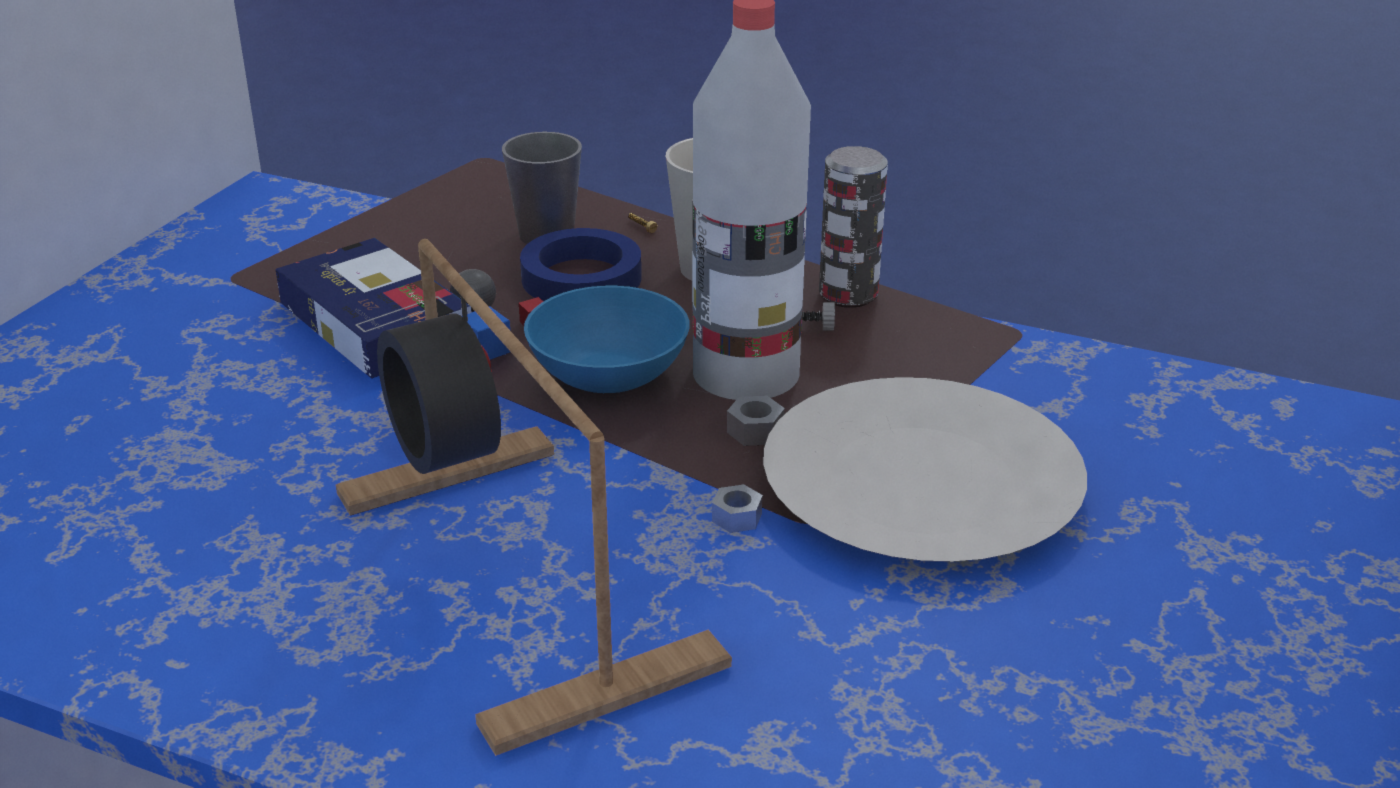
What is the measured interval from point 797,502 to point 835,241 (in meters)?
0.323

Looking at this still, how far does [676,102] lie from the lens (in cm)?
384.0

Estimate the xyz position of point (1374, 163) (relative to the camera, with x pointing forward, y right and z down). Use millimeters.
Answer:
(3538, 1528, -522)

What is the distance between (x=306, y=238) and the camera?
1.494 metres

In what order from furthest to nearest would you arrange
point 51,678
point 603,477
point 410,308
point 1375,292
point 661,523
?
point 1375,292 → point 410,308 → point 661,523 → point 51,678 → point 603,477

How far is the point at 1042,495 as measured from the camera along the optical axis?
3.683 feet

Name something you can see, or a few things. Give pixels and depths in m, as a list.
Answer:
- bowl (607, 336): 1.315 m

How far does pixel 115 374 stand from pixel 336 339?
18.0 centimetres

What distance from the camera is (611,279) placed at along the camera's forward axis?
137.5cm

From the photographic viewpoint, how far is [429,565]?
1.071m

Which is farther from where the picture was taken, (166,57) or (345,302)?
(166,57)

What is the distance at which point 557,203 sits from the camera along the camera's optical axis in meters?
1.451

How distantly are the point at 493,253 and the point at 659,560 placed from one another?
1.610ft

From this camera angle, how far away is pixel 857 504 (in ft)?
3.690

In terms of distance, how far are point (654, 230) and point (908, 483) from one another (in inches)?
18.28

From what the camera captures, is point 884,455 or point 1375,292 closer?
point 884,455

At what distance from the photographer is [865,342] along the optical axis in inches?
52.30

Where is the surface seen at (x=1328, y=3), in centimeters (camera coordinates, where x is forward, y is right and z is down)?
(449.6, 181.0, -112.4)
